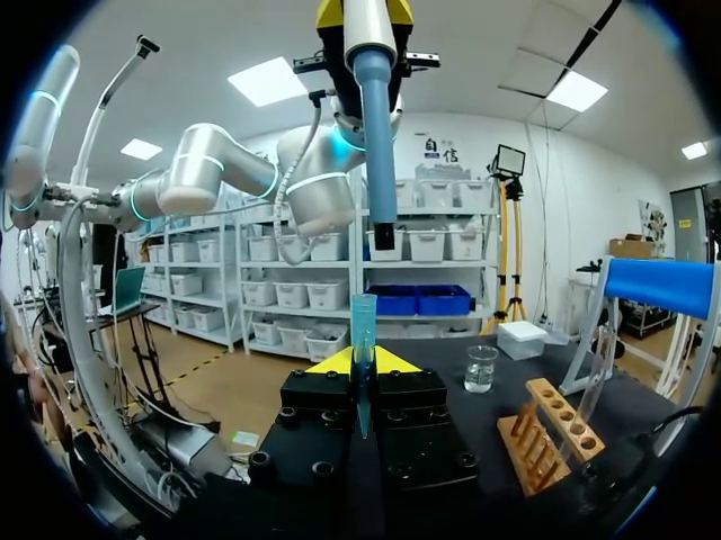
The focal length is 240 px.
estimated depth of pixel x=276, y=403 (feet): 4.5
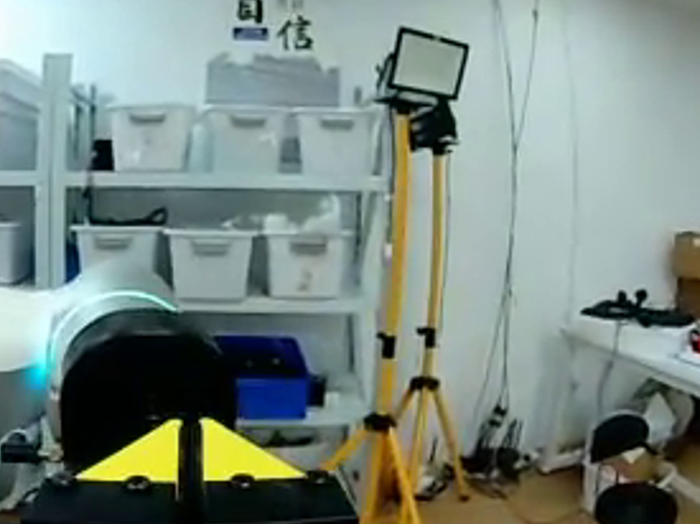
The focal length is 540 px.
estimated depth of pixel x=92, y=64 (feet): 6.8
